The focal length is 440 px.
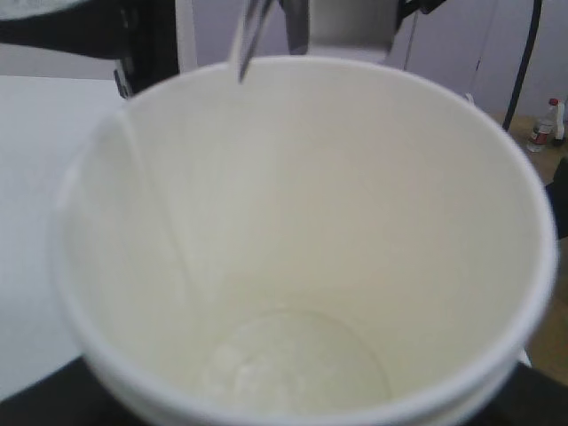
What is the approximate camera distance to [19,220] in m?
0.329

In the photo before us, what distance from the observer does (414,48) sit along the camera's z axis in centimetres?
133.2

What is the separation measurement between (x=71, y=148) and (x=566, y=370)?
40.19 inches

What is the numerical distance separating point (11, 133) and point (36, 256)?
0.192 m

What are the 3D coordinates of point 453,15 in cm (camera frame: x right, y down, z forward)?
(48.6, -52.7, 126.7)

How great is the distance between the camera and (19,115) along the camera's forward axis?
0.460 m

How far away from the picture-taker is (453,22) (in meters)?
1.280

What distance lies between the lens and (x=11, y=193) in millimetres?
355

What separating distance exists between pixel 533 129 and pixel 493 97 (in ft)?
0.695

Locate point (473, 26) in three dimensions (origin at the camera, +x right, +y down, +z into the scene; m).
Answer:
(0.552, -0.502, 1.284)

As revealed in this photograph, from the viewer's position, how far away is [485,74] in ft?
4.526

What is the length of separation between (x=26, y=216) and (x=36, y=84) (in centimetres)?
26.3

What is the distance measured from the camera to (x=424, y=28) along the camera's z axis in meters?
1.293

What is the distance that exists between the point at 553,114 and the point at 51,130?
1562mm

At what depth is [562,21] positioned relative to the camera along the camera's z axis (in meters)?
1.316

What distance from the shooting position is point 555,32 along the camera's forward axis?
1.338 metres

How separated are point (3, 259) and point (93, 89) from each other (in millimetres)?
283

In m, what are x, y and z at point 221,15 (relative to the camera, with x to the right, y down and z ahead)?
(-0.182, -0.533, 1.278)
